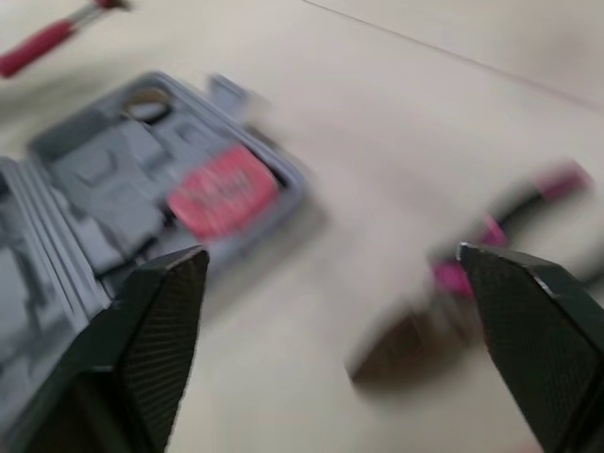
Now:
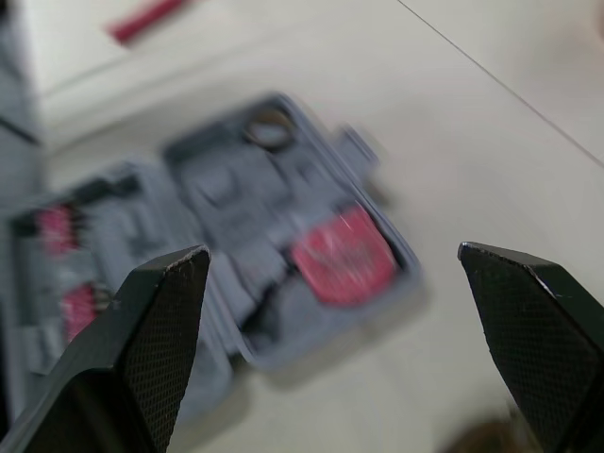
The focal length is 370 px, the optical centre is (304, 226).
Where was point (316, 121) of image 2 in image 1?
[199, 93]
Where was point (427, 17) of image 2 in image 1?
out of view
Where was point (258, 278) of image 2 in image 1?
[131, 236]
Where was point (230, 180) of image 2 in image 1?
[107, 158]
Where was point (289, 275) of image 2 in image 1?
[167, 225]
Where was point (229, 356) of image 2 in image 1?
[90, 316]
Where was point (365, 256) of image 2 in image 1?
[243, 182]
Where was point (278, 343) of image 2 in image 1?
hidden
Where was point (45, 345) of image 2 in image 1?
out of view
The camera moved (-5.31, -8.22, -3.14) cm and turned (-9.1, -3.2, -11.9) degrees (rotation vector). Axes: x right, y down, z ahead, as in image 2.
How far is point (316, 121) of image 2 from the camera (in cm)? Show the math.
Same point in image 1: (199, 93)
Lens distortion: small
With the camera's turn undone = (199, 93) rotated by (9.1, 3.2, 11.9) degrees = (251, 6)
Disparity in y = 6 - 121 = -115 px
Pixels from centre = 6 - 226 = -220 px
Depth = (focal length * move down - pixels from centre * move ahead) / disparity = (370 * (-8.22) - (-220) * (-3.14)) / (-115) = (-3041.4 - 690.8) / (-115) = -3732.2 / (-115) = 32.5 cm
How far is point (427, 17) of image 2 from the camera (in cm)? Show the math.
Same point in image 1: out of view, so can't triangulate
Depth by eye ~ 38.9 cm
